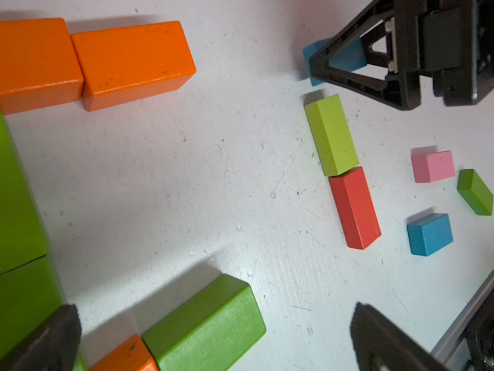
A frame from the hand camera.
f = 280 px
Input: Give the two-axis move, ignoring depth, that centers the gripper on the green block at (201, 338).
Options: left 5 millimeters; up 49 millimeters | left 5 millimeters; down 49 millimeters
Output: left 5 millimeters; down 49 millimeters
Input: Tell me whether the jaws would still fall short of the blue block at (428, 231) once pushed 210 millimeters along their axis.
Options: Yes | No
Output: No
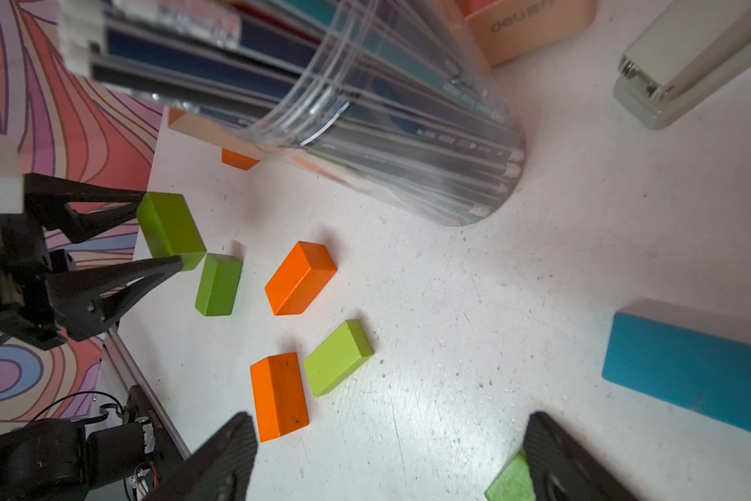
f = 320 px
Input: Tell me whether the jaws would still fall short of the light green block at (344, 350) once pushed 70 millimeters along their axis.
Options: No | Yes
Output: Yes
